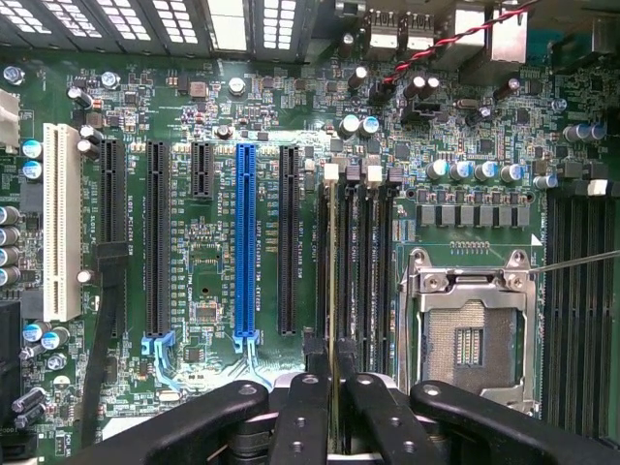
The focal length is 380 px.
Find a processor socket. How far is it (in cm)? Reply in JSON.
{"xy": [470, 333], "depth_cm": 20.2}
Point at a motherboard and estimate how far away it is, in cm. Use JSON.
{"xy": [223, 127], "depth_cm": 18.6}
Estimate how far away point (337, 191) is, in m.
0.19
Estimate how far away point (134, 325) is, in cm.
18.4
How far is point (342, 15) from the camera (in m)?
0.17
